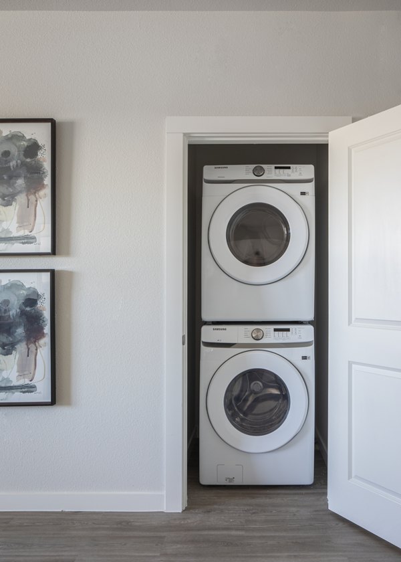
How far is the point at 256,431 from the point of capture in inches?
93.9

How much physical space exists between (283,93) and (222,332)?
1302 millimetres

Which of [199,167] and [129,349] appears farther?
[199,167]

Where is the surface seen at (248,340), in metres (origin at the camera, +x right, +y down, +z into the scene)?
(0.27, 0.34, 2.40)

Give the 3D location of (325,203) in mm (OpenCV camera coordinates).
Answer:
(887, -551, 2998)

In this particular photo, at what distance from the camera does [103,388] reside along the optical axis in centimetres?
217

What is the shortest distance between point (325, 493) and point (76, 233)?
1.94 meters

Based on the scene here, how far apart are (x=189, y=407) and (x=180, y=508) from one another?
90 cm

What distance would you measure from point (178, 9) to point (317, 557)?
260cm

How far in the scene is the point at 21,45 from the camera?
2.14 m

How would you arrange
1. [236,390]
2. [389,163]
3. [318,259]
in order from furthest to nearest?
1. [318,259]
2. [236,390]
3. [389,163]

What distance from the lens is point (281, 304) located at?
239cm

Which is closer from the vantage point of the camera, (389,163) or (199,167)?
(389,163)

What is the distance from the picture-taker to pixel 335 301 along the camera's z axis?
208 centimetres

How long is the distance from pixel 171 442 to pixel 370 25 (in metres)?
2.32

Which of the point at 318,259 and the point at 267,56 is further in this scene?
the point at 318,259

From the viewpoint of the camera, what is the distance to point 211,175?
7.89 feet

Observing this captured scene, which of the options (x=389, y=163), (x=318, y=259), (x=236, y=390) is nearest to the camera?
(x=389, y=163)

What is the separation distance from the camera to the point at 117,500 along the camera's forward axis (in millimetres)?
2150

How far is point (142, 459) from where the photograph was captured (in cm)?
216

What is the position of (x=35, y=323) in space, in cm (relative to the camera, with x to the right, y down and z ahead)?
(-83, 21, 214)

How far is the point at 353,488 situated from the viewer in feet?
6.55

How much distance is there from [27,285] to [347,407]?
5.51ft
